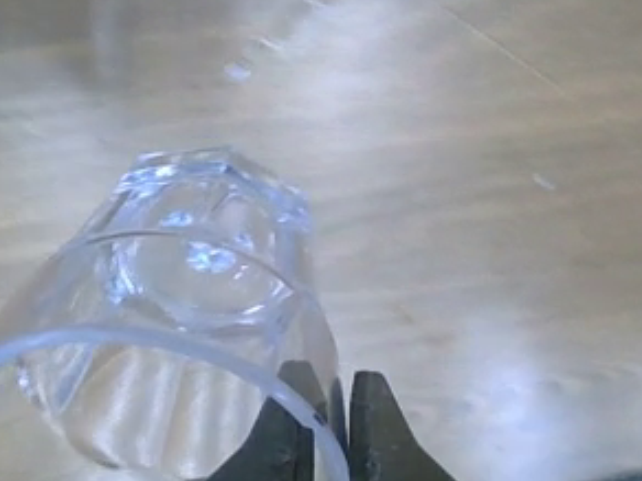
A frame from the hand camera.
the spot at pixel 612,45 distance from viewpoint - 26.3 centimetres
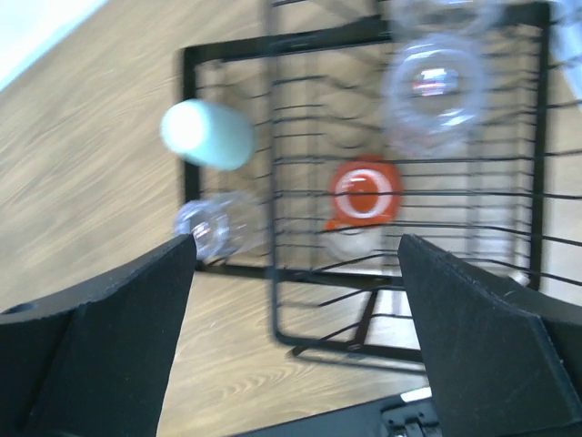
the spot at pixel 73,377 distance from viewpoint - 6.7 centimetres
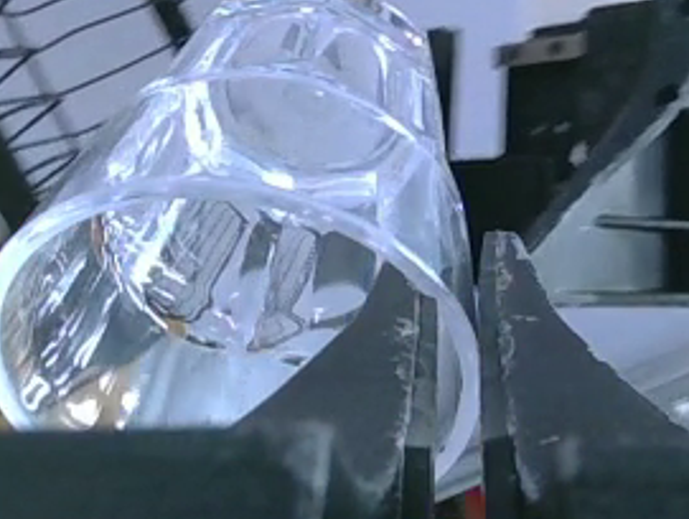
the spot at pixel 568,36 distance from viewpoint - 35.0 centimetres
